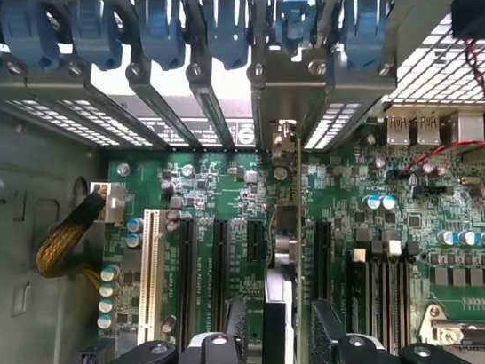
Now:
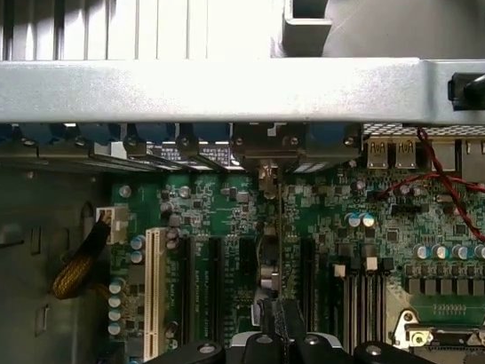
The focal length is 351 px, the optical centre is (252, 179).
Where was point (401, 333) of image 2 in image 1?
[427, 330]
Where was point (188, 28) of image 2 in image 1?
hidden
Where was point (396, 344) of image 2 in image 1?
[423, 341]
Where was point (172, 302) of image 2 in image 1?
[171, 293]
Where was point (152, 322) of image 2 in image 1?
[147, 313]
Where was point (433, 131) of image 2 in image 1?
[460, 97]
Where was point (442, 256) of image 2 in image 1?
[471, 242]
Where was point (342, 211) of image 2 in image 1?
[359, 194]
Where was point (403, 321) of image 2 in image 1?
[429, 317]
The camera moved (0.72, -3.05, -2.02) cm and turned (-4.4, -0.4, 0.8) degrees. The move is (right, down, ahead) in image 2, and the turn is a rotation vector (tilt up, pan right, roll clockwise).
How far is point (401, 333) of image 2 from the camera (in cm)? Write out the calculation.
In image 1: (427, 330)
Lens distortion: small
With the camera's turn undone = (427, 330) rotated by (4.4, 0.4, -0.8) degrees = (427, 297)
Disparity in y = 297 - 333 = -36 px
Pixels from centre = 297 - 179 = 118 px
Depth = (focal length * move down - pixels from centre * move ahead) / disparity = (351 * (-3.05) - 118 * (-2.02)) / (-36) = (-1070.55 - (-238.36)) / (-36) = -832.19 / (-36) = 23.1 cm
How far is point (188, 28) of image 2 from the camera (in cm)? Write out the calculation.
In image 1: hidden, so can't triangulate
Depth: about 26.2 cm
